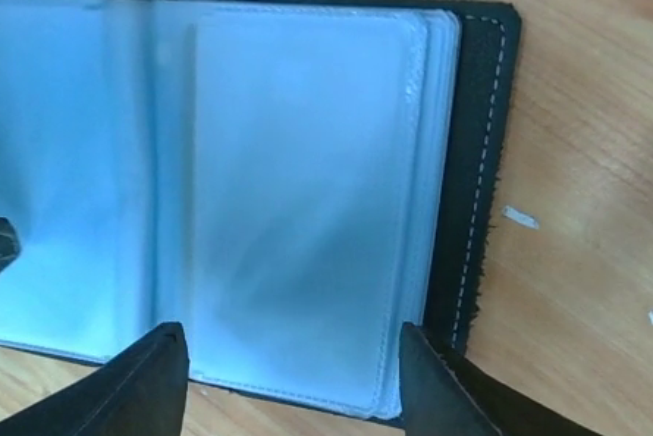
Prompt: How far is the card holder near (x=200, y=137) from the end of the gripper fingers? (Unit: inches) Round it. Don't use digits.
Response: two inches

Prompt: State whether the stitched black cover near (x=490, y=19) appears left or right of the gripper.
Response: right

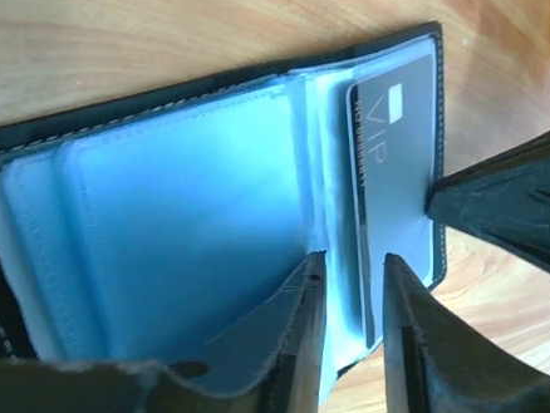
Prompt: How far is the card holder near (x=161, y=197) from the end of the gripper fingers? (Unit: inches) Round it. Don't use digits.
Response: two inches

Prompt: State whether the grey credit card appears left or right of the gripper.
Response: right

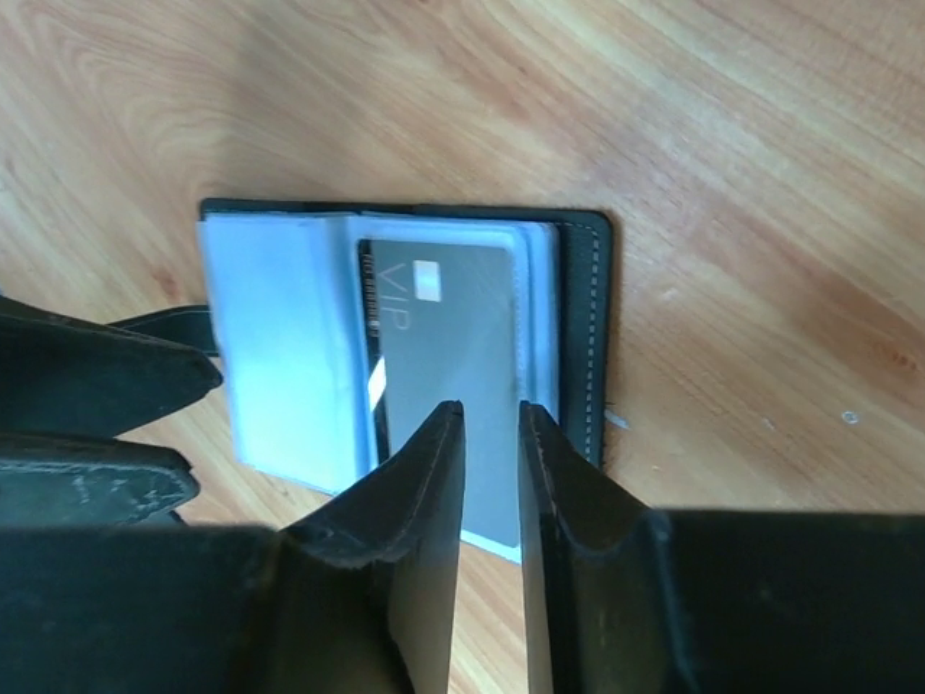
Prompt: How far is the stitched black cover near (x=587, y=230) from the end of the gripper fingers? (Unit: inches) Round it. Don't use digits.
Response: two inches

